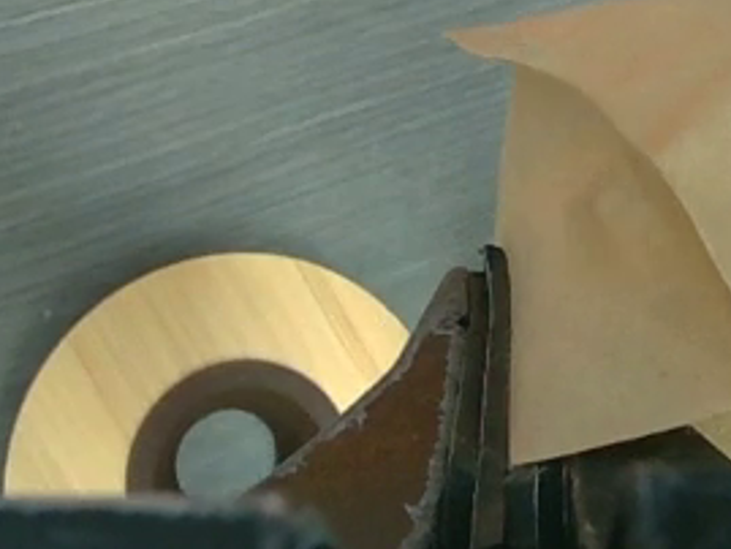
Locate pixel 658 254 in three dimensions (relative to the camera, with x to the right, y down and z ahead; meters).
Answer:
(0.028, -0.002, 0.111)

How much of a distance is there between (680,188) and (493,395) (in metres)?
0.028

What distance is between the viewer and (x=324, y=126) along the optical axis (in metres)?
0.367

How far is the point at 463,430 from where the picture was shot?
0.306 feet

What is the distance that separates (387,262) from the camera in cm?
37.3

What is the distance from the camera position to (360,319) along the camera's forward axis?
1.129ft

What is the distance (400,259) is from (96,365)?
9.9cm

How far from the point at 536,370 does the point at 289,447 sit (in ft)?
0.843

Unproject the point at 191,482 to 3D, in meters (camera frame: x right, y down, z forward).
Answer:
(-0.048, 0.059, 0.355)

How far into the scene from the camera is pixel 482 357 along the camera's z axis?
0.111m

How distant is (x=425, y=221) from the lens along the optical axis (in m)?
0.376

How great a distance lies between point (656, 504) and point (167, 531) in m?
0.014

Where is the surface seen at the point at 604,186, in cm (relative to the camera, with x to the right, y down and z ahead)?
(2.5, -0.9, 12.1)

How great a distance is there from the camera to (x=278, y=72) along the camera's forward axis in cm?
36.3

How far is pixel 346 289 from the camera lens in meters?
0.343

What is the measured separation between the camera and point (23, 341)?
343 mm
